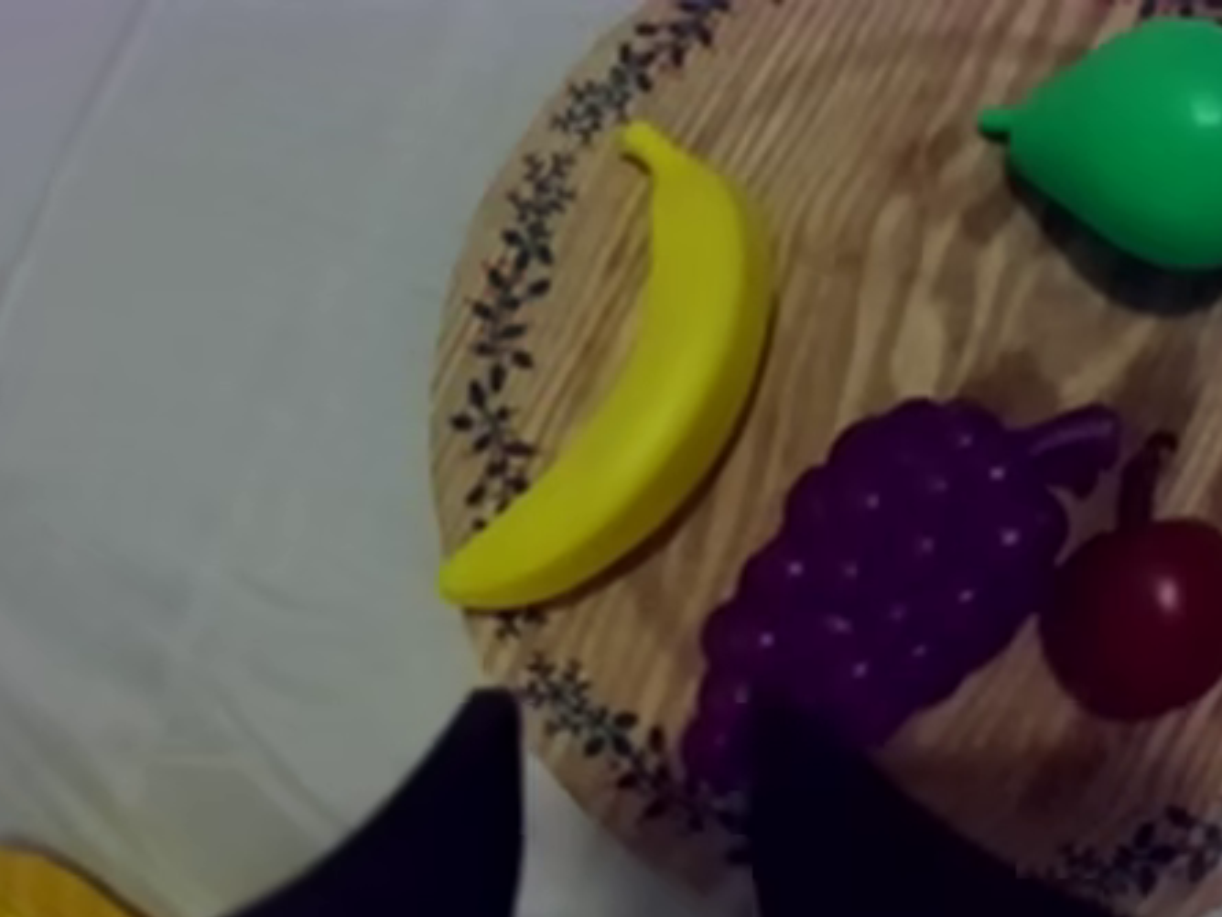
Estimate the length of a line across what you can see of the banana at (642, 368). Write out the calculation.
Real size: about 13.3 cm
Edge pixels: (549, 597), (721, 178)
Size in the image = sqrt((721 - 549)^2 + (597 - 178)^2) = 453 px
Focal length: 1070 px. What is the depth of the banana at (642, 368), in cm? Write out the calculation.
Distance from the camera = focal length * real size / size in the image = 1070 * 13.3 / 453 = 31.4 cm
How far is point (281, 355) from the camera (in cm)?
38.5
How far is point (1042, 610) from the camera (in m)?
0.264
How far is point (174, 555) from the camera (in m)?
0.393
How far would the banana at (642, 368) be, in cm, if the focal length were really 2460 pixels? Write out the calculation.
Distance from the camera = focal length * real size / size in the image = 2460 * 13.3 / 453 = 72.2 cm
